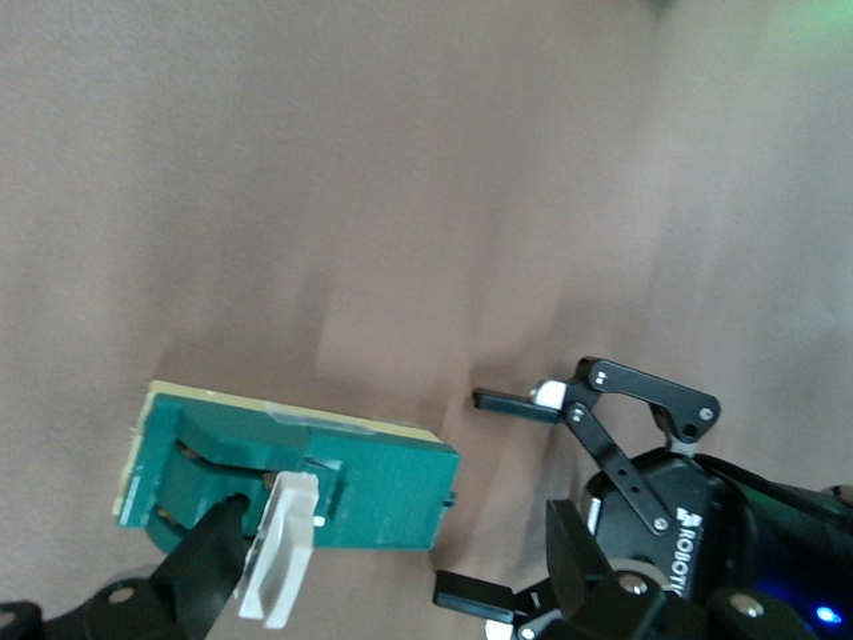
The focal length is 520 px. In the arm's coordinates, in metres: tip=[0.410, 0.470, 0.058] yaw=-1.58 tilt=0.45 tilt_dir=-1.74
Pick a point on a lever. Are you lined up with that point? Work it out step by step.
Lever: pixel (280, 547)
Going straight down, the gripper lands at: (367, 474)
Offset right in the image ≈ -0.038 m
Offset up in the image ≈ 0.008 m (as if seen from straight overhead; perspective puts the point's pixel below the landing spot)
Image right, in the arm's axes = (cos(yaw), sin(yaw)) = (cos(-1.58), sin(-1.58)) = (-0.009, -1.000)
Image up, in the arm's axes = (-sin(yaw), cos(yaw)) = (1.000, -0.009)
Move = offset right · image right + offset up · image up = -0.038 · (-0.009, -1.000) + 0.008 · (1.000, -0.009) = (0.008, 0.038) m
New position = tip + move = (0.410, 0.470) + (0.008, 0.038) = (0.418, 0.508) m
Length of the move = √(0.008² + 0.038²) = 0.039 m
Lined up (within 0.02 m)? 0.039 ≥ 0.02, so no
